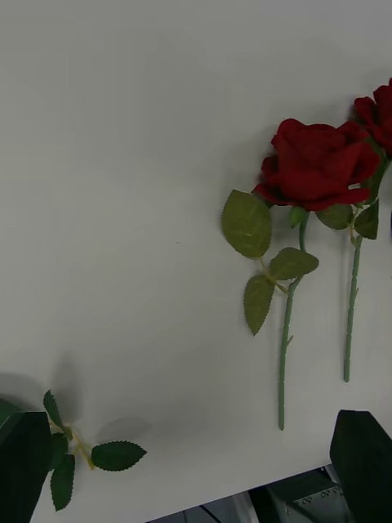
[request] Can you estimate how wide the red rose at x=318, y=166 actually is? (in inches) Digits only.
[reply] 3.4
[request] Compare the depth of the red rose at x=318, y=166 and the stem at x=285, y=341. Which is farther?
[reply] stem
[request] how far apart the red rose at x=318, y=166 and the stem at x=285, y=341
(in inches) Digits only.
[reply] 7.0
